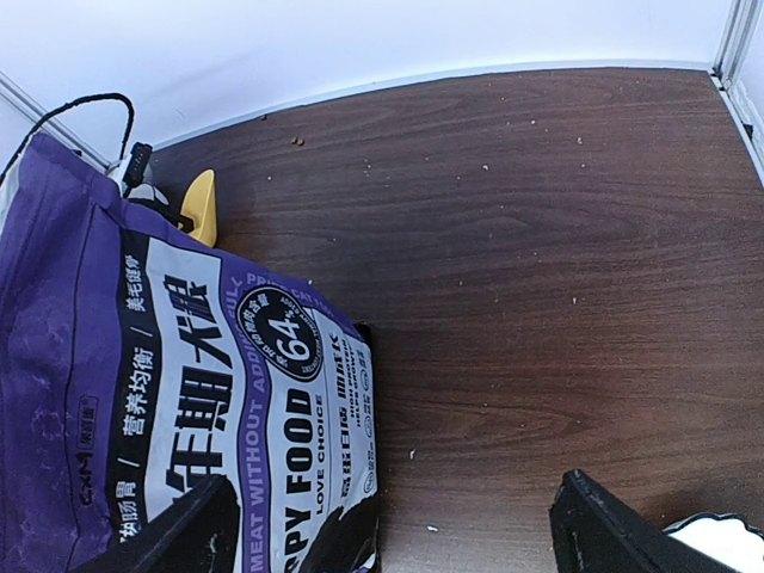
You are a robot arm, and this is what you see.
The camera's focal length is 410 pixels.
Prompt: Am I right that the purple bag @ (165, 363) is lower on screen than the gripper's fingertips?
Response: No

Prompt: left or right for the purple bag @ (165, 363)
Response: Left

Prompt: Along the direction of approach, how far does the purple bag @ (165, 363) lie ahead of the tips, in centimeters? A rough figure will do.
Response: 6 centimeters

